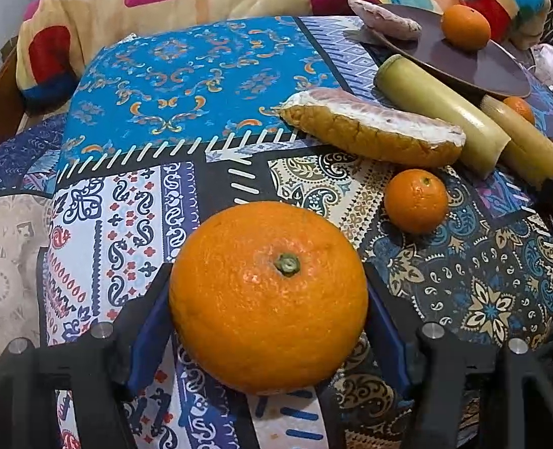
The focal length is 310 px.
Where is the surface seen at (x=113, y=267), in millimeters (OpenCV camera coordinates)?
(-76, 22, 132)

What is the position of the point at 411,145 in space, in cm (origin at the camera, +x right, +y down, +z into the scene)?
(6.9, -3.9, 14.5)

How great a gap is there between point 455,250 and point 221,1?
1.527 ft

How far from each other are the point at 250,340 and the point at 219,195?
3.68 inches

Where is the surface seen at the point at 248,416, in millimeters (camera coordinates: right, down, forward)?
(-10, 75, 104)

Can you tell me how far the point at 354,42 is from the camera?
25.0cm

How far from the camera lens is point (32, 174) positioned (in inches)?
10.94

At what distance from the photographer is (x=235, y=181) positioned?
0.533 feet

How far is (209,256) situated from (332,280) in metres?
0.036

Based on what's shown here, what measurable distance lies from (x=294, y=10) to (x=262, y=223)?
17.34 inches

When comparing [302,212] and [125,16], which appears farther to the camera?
[125,16]

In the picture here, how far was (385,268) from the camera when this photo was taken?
14.1cm

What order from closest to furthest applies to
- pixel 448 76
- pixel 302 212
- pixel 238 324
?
1. pixel 238 324
2. pixel 302 212
3. pixel 448 76

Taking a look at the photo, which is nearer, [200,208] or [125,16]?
[200,208]

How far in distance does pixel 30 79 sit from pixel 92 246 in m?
0.503

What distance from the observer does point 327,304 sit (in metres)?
0.084

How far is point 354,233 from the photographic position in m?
0.150

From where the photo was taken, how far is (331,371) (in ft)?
0.286

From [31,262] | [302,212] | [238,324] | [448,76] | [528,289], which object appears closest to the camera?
[238,324]

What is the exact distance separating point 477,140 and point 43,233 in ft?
1.229

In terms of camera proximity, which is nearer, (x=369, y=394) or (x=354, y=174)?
(x=369, y=394)

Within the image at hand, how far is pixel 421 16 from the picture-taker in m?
0.289

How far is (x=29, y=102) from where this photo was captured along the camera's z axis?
0.410 metres
